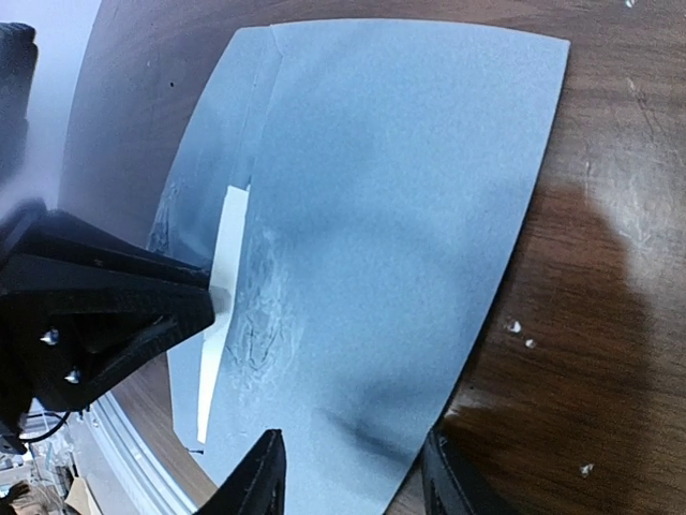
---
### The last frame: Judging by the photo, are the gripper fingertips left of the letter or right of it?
right

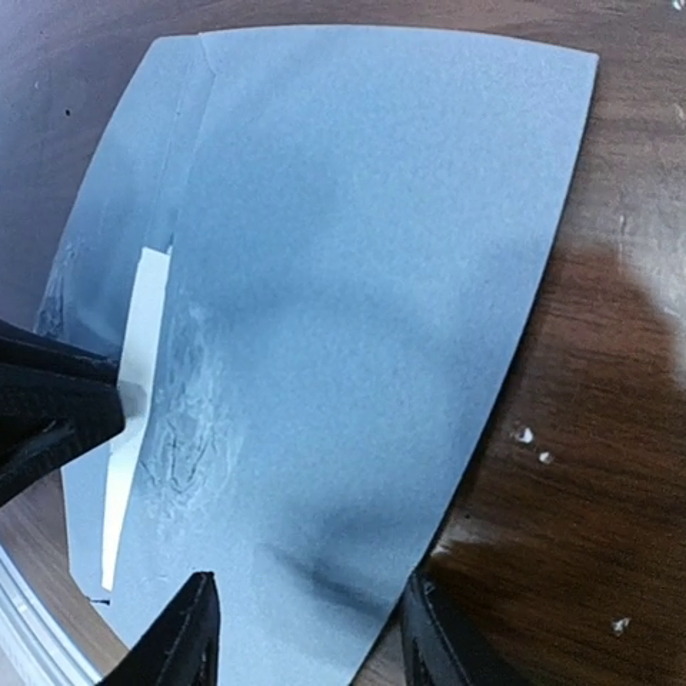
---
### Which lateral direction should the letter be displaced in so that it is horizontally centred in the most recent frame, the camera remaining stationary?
right

